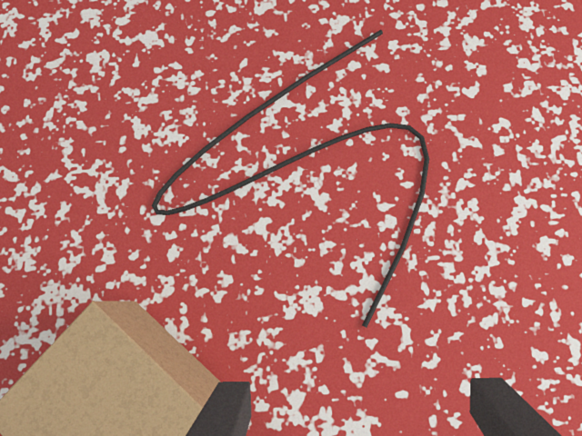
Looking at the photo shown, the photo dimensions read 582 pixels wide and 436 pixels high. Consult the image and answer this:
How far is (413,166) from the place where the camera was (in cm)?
27.0

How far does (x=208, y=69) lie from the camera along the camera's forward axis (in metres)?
0.297

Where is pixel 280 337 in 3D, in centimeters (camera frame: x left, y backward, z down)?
(0.6, -25.4, 7.5)

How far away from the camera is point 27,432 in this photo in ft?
0.672

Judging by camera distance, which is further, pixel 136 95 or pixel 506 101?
pixel 136 95

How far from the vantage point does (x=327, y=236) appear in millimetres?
265

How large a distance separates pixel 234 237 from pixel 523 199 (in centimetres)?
19.4

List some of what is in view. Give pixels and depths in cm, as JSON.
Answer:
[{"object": "box", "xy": [107, 381], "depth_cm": 20.7}]

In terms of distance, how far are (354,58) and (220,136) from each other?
112mm

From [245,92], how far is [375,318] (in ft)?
0.590

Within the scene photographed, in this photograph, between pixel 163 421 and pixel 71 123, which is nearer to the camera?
pixel 163 421

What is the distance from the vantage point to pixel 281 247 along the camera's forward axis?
266 mm

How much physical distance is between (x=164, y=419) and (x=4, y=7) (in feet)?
1.062

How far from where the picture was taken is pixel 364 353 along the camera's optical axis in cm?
24.8

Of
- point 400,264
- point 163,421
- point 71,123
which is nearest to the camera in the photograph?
point 163,421

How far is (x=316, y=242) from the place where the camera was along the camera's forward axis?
0.264 metres

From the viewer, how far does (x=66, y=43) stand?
31.0 centimetres

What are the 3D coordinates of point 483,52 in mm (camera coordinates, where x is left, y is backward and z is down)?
(-139, -284, -120)
